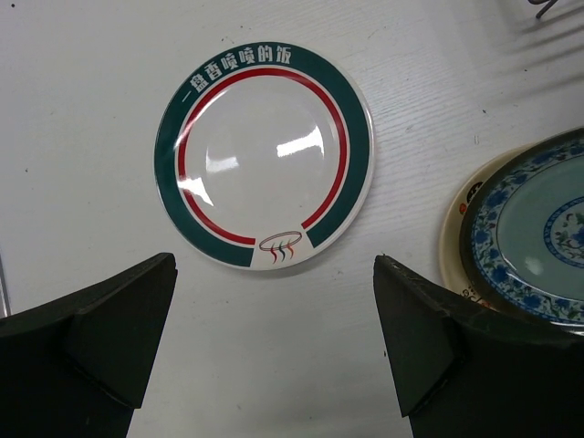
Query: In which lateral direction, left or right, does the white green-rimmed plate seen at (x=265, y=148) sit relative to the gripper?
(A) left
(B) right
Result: A
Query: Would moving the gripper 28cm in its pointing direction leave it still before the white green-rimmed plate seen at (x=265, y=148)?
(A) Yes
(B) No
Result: B
